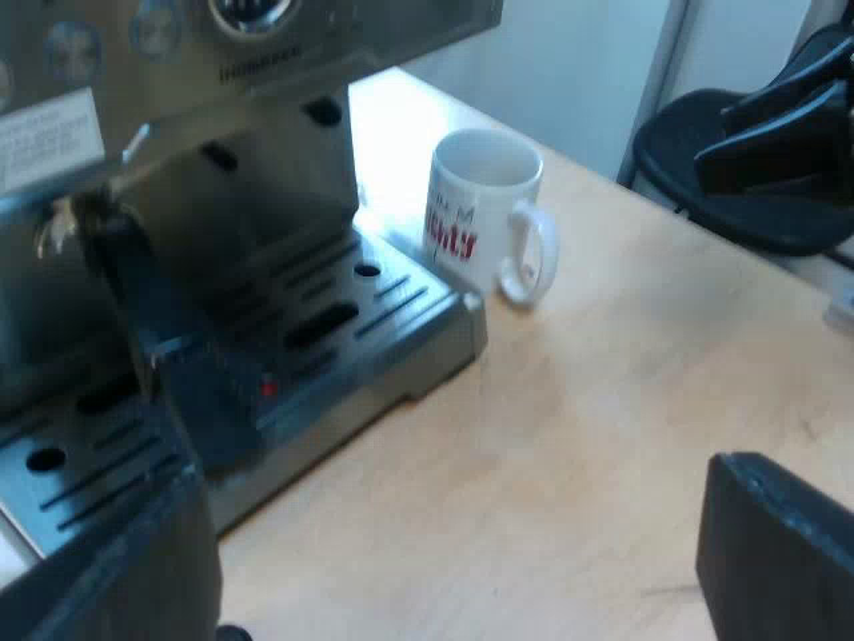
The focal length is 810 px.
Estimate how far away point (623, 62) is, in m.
1.370
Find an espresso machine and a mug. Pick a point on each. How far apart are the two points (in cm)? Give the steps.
Espresso machine: pixel (203, 321), depth: about 28.3 cm
Mug: pixel (485, 214), depth: about 55.6 cm
Difference across the image: about 13.9 cm
Depth difference = 55.6 - 28.3 = 27.3 cm
Total distance = sqrt(difference across the image^2 + depth difference^2) = sqrt(13.9^2 + 27.3^2) = 30.6 cm
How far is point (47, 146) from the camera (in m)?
0.258
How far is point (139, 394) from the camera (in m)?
0.437
